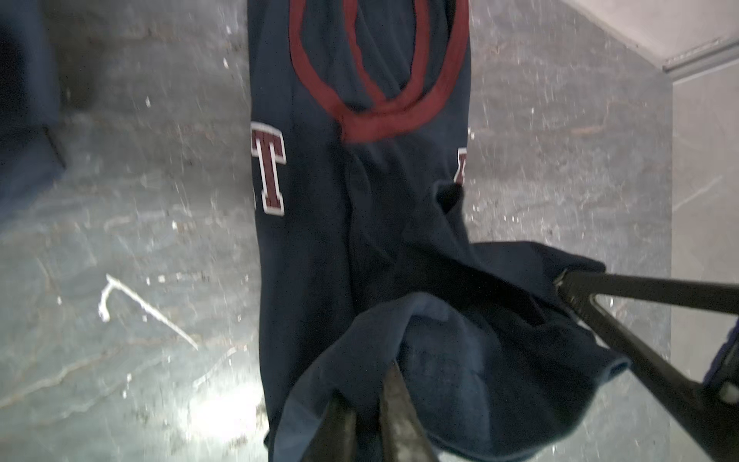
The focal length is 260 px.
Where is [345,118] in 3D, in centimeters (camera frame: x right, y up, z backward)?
(-1.9, 8.1, -21.4)

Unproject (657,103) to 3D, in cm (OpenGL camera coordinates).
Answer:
(52.0, 20.1, -46.4)

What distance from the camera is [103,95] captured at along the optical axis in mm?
170

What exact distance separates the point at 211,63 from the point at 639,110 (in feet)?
2.075

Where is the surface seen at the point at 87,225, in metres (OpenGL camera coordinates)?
(-0.180, -0.002, -0.164)

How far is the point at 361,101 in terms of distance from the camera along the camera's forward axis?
222mm

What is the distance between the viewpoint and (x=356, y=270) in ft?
0.691

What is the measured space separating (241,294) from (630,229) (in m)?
0.556

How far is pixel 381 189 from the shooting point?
22.3 cm

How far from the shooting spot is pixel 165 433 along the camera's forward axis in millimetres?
175

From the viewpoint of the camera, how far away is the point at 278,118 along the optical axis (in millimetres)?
201

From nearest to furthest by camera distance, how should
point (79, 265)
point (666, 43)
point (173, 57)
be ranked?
point (79, 265), point (173, 57), point (666, 43)

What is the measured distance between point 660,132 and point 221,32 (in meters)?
0.692

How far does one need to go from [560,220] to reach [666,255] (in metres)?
0.290

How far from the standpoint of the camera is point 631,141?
0.423m

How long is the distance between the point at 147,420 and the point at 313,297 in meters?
0.128

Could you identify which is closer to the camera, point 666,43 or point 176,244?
point 176,244

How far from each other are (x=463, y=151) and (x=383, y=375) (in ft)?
0.761

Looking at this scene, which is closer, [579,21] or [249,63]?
[249,63]

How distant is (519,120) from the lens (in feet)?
1.056

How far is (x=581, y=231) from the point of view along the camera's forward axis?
14.19 inches

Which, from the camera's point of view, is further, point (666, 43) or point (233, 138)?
point (666, 43)

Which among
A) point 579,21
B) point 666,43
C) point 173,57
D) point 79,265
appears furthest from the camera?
point 666,43
